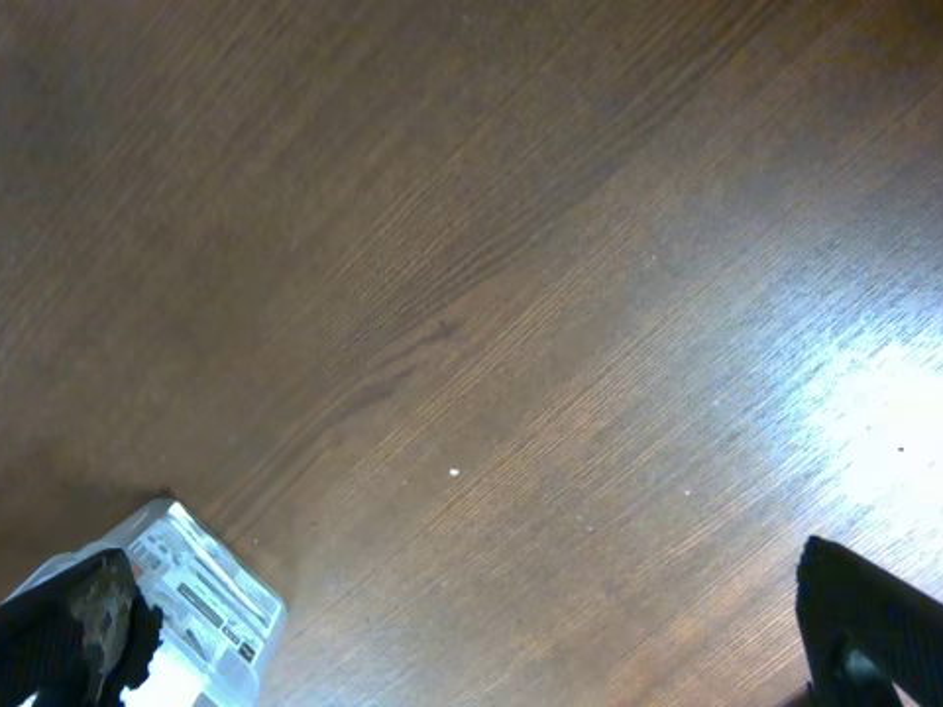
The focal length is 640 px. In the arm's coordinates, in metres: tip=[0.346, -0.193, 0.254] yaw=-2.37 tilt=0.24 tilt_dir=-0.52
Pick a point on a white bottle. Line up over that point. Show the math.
White bottle: at (222, 607)
Where the gripper would land: (476, 322)
Gap right in the image ~ -0.140 m
Gap up in the image ~ -0.161 m
Image right, in the arm's axes = (cos(yaw), sin(yaw)) = (cos(-2.37), sin(-2.37)) = (-0.717, -0.697)
Image up, in the arm's axes = (-sin(yaw), cos(yaw)) = (0.697, -0.717)
Move = gap right * image right + gap up * image up = -0.140 * (-0.717, -0.697) + (-0.161) * (0.697, -0.717) = (-0.012, 0.213) m
Goal = tip + move = (0.346, -0.193) + (-0.012, 0.213) = (0.334, 0.020) m
Distance to move = sqrt((-0.012)**2 + 0.213**2) = 0.213 m
Already lined up (within 0.02 m)? 0.213 >= 0.02, so no
